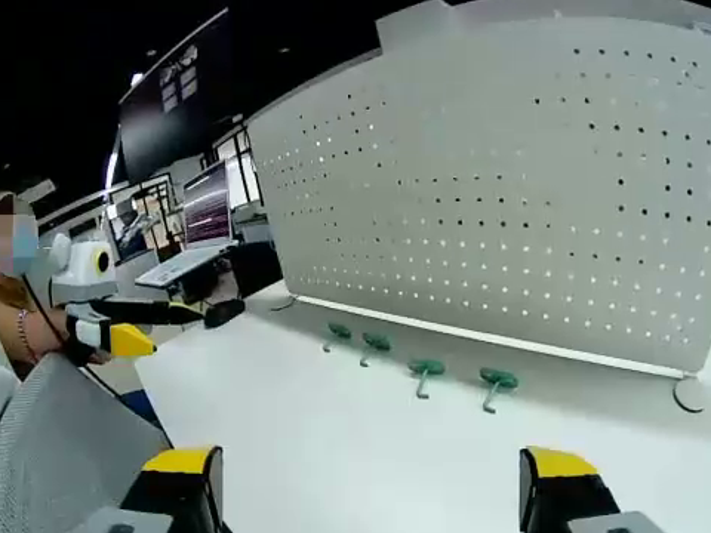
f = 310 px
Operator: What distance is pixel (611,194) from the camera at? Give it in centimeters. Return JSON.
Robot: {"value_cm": 21.8}
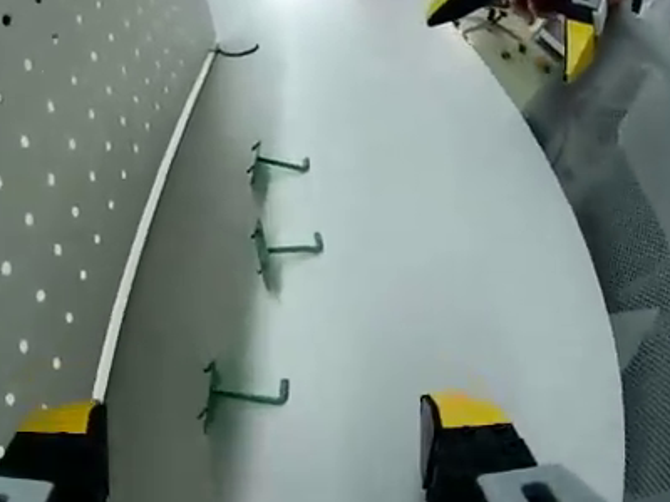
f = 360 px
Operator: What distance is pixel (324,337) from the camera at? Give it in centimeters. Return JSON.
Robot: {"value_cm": 20.0}
